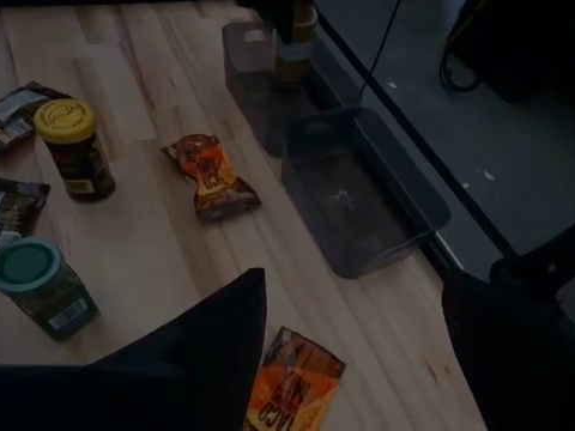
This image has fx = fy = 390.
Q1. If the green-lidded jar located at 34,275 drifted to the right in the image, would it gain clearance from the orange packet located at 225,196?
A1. No

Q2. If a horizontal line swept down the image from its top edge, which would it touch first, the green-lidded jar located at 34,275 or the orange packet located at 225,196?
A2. The orange packet

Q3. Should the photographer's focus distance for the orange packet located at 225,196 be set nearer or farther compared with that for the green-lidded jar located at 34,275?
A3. Farther

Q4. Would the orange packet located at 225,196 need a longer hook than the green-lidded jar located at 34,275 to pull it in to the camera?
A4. Yes

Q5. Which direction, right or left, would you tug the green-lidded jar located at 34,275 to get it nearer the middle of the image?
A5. Right

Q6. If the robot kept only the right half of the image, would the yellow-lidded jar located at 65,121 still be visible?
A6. No

